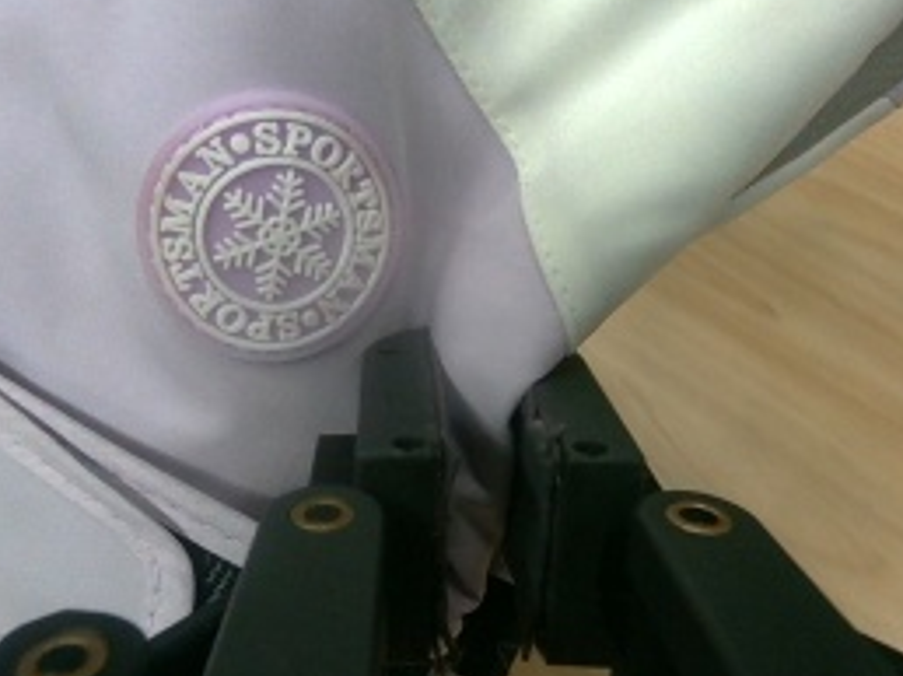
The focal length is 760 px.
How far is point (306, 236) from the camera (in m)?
0.09
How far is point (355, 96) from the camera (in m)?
0.09
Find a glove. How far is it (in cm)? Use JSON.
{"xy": [285, 148], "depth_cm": 8.8}
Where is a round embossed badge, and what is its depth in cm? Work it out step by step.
Position in the image: (264, 211)
Endpoints: (266, 103), (266, 355)
Span in the image = 355 − 103 = 252 px
True span ≈ 3.0 cm
Distance from the camera = focal length × true span / span in the image = 760 × 3.0 / 252 = 9.0 cm
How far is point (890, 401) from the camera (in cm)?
25.8
